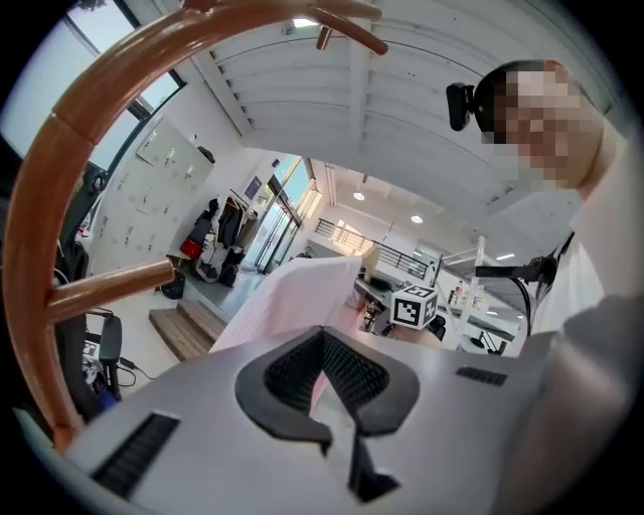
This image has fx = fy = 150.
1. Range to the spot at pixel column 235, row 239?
Roughly 2.49 metres.
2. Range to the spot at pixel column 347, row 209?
Roughly 6.36 metres.
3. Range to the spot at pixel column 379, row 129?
Roughly 1.35 metres.
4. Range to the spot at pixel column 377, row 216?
Roughly 6.03 metres.
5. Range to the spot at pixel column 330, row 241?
Roughly 6.34 metres.
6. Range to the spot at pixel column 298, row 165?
Roughly 4.53 metres.
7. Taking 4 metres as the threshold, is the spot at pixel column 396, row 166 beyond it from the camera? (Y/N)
N.
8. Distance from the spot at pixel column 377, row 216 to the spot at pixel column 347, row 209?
Roughly 1.32 metres.
